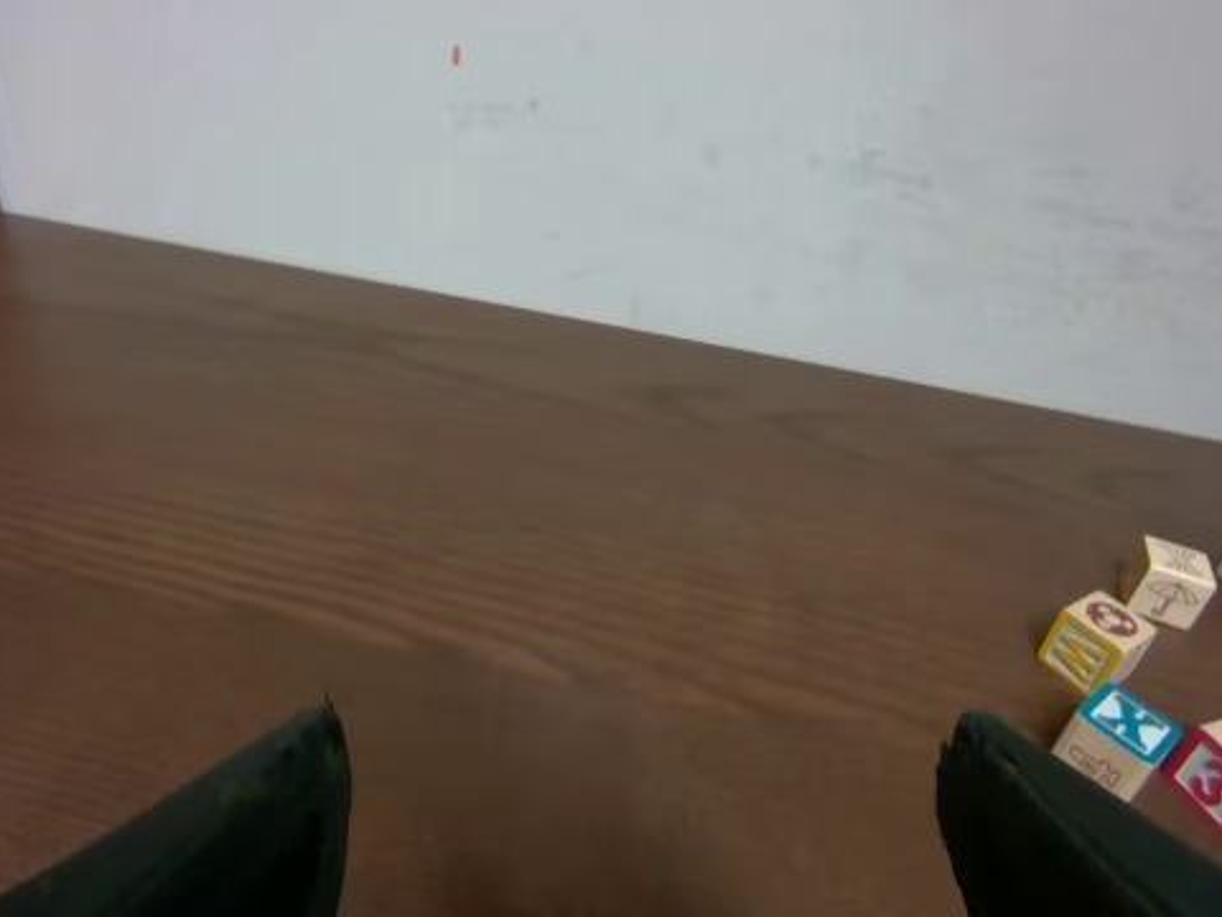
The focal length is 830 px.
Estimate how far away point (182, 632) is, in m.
0.31
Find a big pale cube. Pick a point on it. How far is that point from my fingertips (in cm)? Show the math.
Where the fingertips would meet: pixel (640, 753), depth ≈ 9.5 cm
Big pale cube: pixel (1095, 640), depth ≈ 34.7 cm
Forward = object depth - fingertip depth = 34.7 - 9.5 = 25.2 cm
Right of the fingertips ≈ 19.0 cm
Down from the fingertips ≈ 4.2 cm
Straight-line distance = √(forward² + right² + down²) = √(25.2² + 19.0² + 4.2²) = 31.8 cm
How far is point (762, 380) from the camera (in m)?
0.57
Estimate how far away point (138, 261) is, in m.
0.59
